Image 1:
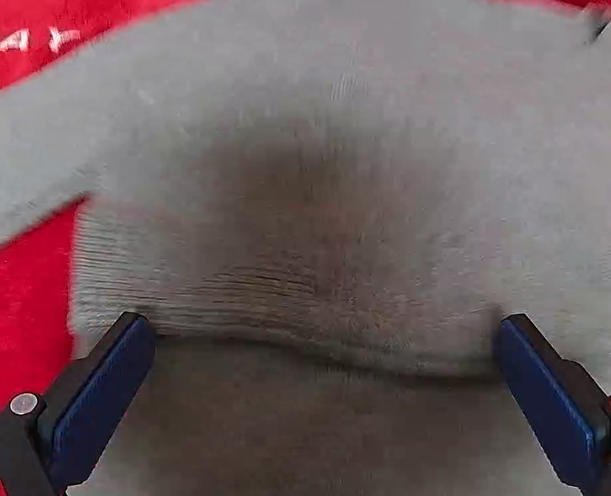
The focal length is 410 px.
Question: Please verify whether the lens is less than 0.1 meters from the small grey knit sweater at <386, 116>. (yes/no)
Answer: No.

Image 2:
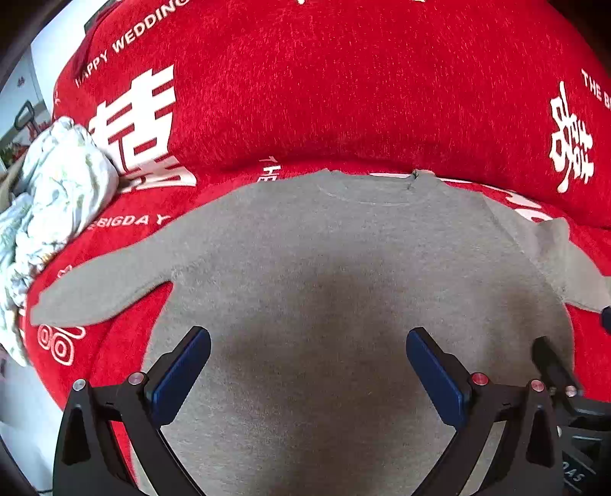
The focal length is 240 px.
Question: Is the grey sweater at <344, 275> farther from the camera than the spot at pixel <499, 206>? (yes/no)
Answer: No.

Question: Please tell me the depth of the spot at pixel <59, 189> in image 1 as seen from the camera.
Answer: 0.144 meters.

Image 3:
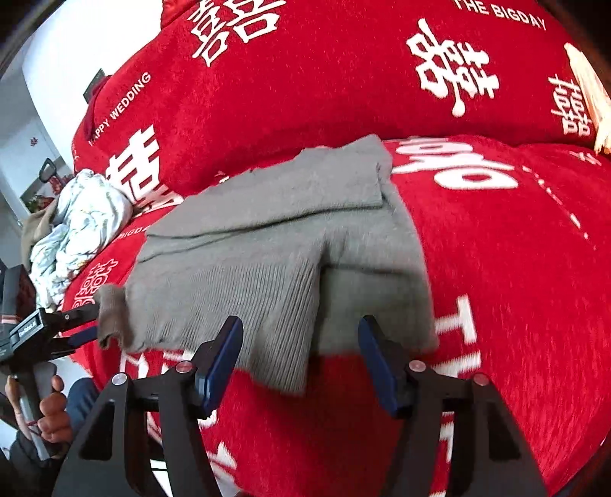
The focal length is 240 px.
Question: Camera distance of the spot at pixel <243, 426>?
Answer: 0.129 meters.

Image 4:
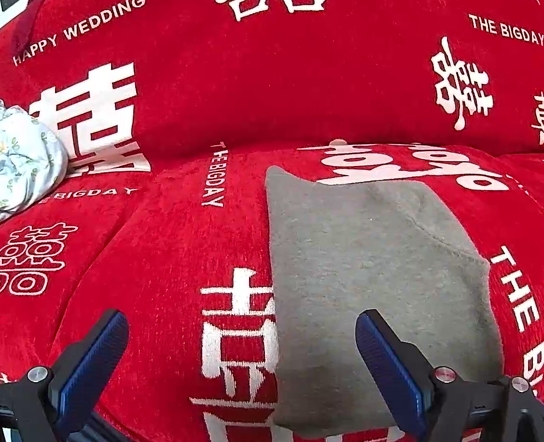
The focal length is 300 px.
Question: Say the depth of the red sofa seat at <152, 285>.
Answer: 0.308 meters.

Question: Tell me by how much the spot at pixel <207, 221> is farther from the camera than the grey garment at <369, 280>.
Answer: 0.156 meters.

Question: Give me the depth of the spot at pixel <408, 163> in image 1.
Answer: 0.153 meters.

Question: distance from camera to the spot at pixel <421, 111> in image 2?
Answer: 0.238 meters.

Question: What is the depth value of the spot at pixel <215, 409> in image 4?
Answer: 0.228 meters.

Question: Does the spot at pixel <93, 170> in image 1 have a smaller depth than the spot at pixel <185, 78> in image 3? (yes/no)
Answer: Yes.

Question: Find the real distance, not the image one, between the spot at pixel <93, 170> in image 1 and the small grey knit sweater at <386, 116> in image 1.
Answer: 0.124 meters.

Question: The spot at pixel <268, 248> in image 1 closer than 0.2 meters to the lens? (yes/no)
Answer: Yes.

